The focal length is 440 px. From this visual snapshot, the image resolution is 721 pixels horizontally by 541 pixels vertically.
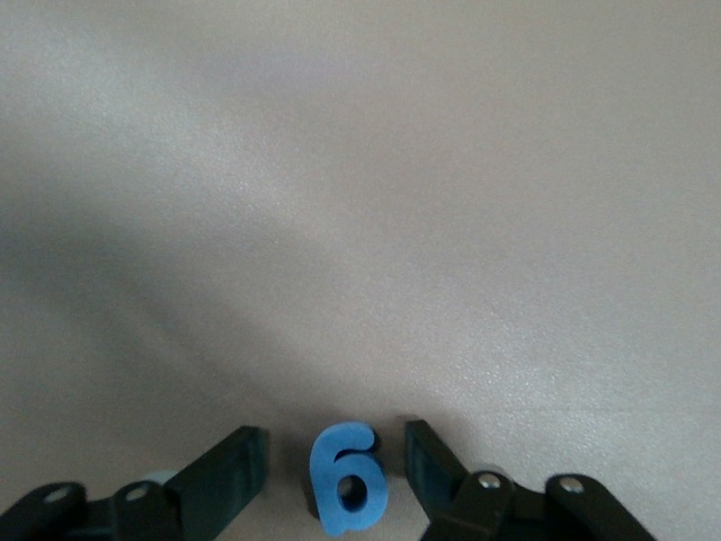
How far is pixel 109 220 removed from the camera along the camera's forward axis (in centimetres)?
15.6

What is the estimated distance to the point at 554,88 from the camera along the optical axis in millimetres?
168

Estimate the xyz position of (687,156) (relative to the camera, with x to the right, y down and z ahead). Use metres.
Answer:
(0.126, -0.045, 0.167)

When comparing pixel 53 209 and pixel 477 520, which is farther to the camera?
pixel 53 209

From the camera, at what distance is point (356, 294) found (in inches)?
6.15

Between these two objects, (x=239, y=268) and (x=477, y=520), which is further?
(x=239, y=268)

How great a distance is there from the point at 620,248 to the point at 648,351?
3.9cm

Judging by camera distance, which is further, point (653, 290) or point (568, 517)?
point (653, 290)

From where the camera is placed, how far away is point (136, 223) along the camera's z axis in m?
0.156

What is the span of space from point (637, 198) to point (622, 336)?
0.172 ft

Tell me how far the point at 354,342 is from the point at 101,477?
0.097 m

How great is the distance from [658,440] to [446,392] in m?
0.078

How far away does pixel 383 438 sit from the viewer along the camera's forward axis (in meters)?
0.151

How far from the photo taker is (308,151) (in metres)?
0.161

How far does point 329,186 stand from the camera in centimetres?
16.0

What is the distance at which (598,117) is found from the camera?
167mm

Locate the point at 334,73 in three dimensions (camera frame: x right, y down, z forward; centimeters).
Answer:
(-1.1, -7.6, 16.5)

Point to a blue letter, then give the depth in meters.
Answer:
(347,479), 0.147 meters
